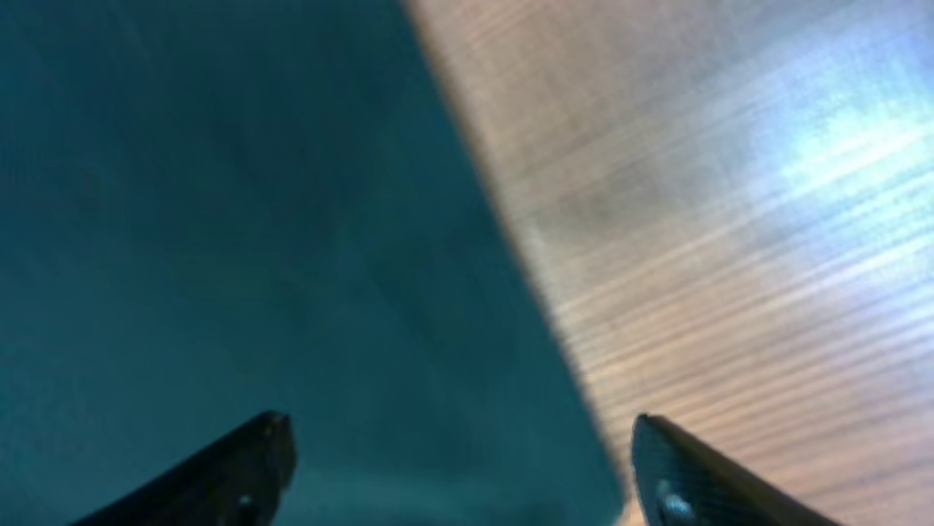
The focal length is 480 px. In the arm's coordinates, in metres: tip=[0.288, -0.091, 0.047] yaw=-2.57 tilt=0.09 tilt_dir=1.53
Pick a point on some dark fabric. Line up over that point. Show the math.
Dark fabric: pixel (257, 265)
Going straight down, the gripper lands at: (473, 284)
Offset right in the image ≈ -0.067 m
Offset up in the image ≈ 0.005 m
Image right, in the arm's axes = (cos(yaw), sin(yaw)) = (cos(-2.57), sin(-2.57)) = (-0.841, -0.541)
Image up, in the arm's axes = (-sin(yaw), cos(yaw)) = (0.541, -0.841)
Move = offset right × image right + offset up × image up = -0.067 × (-0.841, -0.541) + 0.005 × (0.541, -0.841) = (0.059, 0.032) m
New position = tip + move = (0.288, -0.091) + (0.059, 0.032) = (0.347, -0.059) m
Distance to move = √(0.059² + 0.032²) = 0.067 m
Lined up before moving (within 0.02 m)? 0.067 ≥ 0.02, so no
